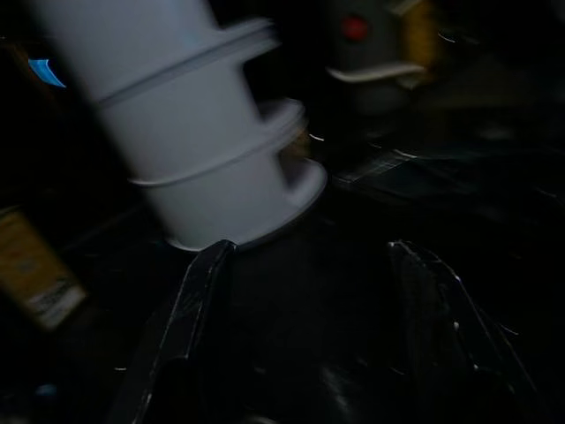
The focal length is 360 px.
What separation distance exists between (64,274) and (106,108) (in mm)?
203

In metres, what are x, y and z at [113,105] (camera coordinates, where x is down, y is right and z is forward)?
(-0.113, -0.184, 0.383)

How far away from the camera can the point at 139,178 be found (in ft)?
1.45

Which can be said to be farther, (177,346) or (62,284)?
(62,284)

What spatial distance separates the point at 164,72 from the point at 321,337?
0.939 feet

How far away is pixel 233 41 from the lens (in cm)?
37.7

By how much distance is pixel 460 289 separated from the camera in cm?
8.0

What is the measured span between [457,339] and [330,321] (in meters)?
0.21

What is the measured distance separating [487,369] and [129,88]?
38.9cm

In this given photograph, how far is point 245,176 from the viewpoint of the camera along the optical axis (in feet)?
1.38

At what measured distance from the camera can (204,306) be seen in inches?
2.94

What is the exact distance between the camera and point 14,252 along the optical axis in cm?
37.7

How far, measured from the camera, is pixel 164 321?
7.2 cm

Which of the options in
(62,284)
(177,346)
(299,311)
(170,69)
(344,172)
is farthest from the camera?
(344,172)

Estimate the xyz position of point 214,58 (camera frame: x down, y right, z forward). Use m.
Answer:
(-0.155, -0.073, 0.366)

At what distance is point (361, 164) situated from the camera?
0.50m

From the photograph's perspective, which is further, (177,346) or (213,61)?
(213,61)

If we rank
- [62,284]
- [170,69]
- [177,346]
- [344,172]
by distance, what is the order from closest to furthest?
[177,346]
[170,69]
[62,284]
[344,172]

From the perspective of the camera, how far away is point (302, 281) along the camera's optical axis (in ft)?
1.09

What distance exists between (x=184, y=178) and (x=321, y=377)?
267 mm

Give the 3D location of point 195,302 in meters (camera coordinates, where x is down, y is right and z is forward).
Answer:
(0.019, -0.019, 0.075)

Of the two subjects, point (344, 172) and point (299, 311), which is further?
point (344, 172)

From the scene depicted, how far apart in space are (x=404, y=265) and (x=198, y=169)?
33.9 cm
